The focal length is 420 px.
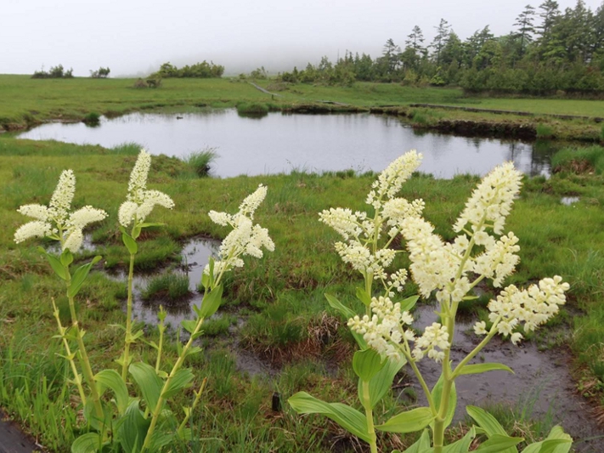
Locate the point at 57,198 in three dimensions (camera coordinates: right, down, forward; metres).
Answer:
(-1.42, -0.16, 2.43)

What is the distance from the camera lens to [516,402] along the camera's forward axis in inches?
177

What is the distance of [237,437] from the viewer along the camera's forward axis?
3374mm

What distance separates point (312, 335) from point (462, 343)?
2022 millimetres

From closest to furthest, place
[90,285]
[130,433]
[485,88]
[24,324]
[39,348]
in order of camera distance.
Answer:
1. [130,433]
2. [39,348]
3. [24,324]
4. [90,285]
5. [485,88]

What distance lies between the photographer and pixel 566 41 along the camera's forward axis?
2935 inches

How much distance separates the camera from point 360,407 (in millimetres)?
3978

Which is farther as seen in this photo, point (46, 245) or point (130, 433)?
point (46, 245)

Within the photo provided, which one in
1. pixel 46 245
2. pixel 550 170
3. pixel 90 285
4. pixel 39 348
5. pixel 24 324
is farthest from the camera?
pixel 550 170

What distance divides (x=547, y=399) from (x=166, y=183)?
1169 centimetres

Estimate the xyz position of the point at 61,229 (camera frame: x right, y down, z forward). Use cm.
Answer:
(-140, 1, 244)

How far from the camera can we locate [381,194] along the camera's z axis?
9.05ft

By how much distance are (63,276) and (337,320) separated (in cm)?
390

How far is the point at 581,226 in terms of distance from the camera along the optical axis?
352 inches

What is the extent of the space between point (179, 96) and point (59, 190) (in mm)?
66662

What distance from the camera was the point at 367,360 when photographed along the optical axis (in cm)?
207

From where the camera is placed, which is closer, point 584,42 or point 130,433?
point 130,433

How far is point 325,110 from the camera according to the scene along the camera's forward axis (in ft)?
169

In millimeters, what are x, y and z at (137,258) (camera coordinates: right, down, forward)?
(-3033, 594, 7707)

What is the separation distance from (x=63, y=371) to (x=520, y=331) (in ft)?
18.0

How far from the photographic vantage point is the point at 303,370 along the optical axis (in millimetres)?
4653

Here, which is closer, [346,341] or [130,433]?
[130,433]

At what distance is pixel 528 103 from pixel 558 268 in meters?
52.3
